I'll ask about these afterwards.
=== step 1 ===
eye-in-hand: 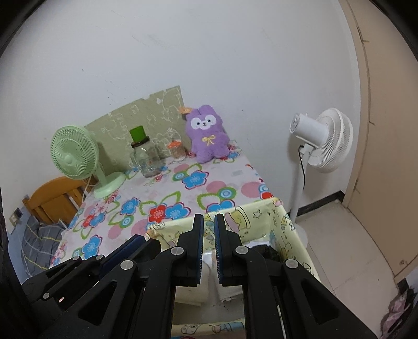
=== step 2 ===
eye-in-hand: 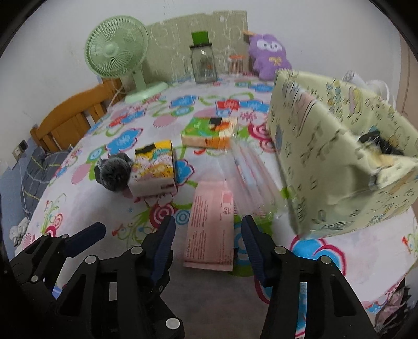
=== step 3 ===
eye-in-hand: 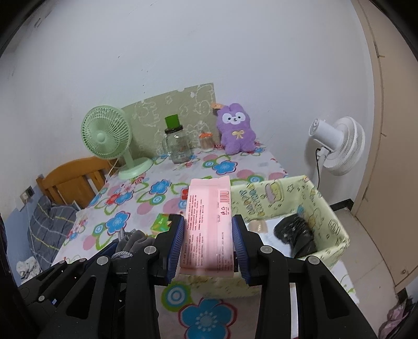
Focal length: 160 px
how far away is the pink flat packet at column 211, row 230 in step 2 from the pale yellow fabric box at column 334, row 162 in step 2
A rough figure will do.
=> Estimated: 11 cm.
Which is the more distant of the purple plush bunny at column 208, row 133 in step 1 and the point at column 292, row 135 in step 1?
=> The point at column 292, row 135 in step 1 is the more distant one.
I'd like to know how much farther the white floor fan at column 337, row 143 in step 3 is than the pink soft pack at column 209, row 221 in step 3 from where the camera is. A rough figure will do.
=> That's about 40 cm.
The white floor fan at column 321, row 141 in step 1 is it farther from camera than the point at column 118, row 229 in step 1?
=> Yep.
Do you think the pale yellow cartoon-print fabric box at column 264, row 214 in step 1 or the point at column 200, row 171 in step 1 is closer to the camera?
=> Should be the pale yellow cartoon-print fabric box at column 264, row 214 in step 1.
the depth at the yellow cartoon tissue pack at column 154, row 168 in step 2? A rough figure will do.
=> The yellow cartoon tissue pack at column 154, row 168 in step 2 sits about 17 cm away.
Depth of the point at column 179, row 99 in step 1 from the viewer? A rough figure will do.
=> 58 cm from the camera.
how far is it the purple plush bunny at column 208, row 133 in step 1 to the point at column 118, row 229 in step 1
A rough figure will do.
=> ~42 cm
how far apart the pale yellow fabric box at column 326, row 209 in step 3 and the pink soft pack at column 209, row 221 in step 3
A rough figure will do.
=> Close to 18 cm.
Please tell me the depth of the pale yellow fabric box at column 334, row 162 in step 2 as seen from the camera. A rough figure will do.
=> The pale yellow fabric box at column 334, row 162 in step 2 sits about 6 cm away.
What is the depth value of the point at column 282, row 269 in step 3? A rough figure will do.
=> Somewhere near 6 cm.
